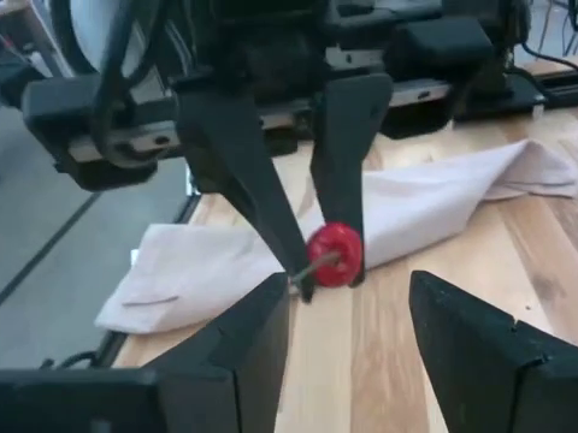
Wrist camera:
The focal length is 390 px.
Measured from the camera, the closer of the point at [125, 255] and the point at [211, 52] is the point at [211, 52].
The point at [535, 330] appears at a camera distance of 3 inches.
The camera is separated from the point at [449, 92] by 7 inches.
